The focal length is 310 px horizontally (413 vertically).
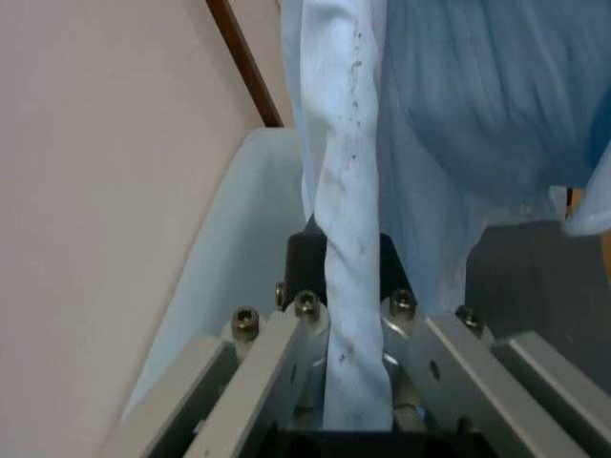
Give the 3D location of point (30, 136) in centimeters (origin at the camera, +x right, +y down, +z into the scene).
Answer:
(-36.0, -9.3, 40.6)

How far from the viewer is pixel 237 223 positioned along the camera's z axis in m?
0.673

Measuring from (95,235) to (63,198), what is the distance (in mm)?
54

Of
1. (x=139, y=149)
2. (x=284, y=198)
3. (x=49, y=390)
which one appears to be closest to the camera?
(x=49, y=390)

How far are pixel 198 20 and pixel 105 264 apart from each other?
468 millimetres

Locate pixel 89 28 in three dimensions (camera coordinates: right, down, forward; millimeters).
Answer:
(-342, -243, 493)

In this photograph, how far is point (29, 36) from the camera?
1.392 feet

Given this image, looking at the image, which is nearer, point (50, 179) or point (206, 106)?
point (50, 179)

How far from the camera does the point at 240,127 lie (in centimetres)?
77.0

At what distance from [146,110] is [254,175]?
0.845ft

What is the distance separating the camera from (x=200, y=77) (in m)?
0.678

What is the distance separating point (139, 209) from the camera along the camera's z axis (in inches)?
20.28

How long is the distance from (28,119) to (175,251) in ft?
0.817

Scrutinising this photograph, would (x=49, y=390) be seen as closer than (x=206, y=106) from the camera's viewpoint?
Yes

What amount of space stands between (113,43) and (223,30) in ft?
1.028

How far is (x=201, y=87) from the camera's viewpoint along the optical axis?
2.218 feet

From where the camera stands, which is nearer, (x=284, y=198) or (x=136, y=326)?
(x=136, y=326)

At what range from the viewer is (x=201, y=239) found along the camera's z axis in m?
0.620

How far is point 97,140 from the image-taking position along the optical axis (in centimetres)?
47.5

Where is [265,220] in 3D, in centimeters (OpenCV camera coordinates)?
(-8.6, -1.7, 72.2)

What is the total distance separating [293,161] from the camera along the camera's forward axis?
0.790m

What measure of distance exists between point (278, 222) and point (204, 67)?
31.3 centimetres

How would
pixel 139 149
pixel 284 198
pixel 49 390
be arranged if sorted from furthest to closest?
pixel 284 198 → pixel 139 149 → pixel 49 390
